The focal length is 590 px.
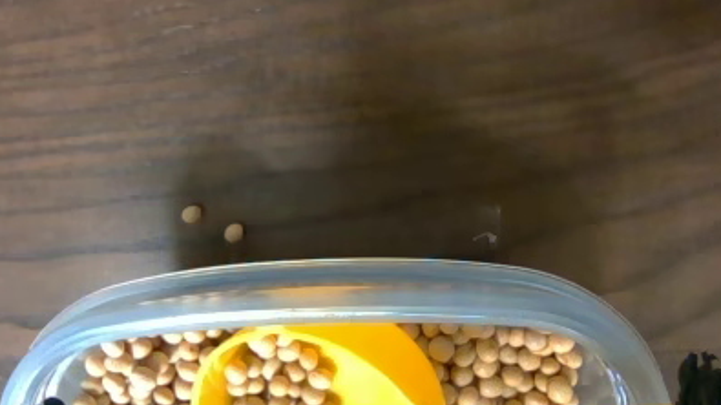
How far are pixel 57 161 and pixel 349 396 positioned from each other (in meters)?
0.126

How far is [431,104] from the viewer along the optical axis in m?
0.191

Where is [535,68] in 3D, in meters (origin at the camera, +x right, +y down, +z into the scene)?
(0.055, -0.042, 0.187)

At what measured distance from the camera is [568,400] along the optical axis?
0.526 ft

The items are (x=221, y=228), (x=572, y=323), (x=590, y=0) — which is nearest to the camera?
(x=572, y=323)

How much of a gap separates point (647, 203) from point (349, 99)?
10.3 centimetres

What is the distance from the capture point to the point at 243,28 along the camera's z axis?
188 millimetres

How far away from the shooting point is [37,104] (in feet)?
0.645

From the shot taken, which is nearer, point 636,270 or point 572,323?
point 572,323

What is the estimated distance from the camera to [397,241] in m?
0.201

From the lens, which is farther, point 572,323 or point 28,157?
point 28,157

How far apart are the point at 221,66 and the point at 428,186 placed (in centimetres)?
7.7

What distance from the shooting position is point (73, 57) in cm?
19.3

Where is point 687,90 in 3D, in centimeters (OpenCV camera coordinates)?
(10.2, -3.5, 18.6)

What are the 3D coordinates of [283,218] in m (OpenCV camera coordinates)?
(-0.026, 0.005, 0.201)

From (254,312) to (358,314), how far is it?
0.074ft

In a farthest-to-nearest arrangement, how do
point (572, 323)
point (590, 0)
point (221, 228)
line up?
point (221, 228) → point (590, 0) → point (572, 323)

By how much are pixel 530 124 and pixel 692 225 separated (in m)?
0.064

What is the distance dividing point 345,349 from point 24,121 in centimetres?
14.1

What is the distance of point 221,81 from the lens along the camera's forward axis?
0.192 m

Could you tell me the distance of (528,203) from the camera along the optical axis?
19.6 centimetres

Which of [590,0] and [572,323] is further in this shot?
[590,0]

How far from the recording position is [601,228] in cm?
19.7
